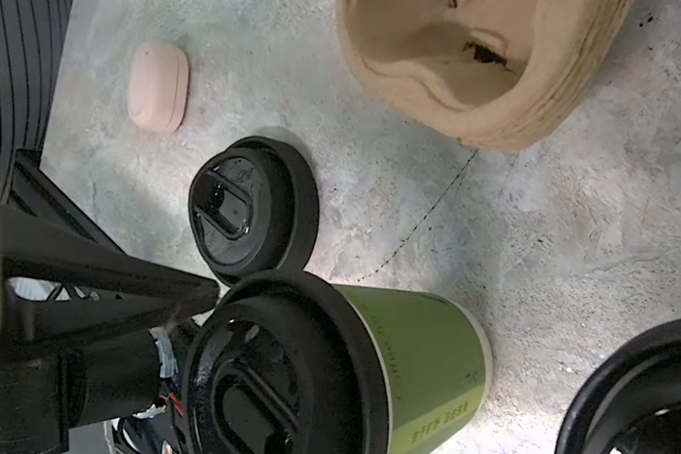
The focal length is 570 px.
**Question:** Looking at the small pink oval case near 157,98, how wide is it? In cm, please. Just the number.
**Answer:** 4.3

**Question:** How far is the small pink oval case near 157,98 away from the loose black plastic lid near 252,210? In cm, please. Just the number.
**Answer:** 13.1

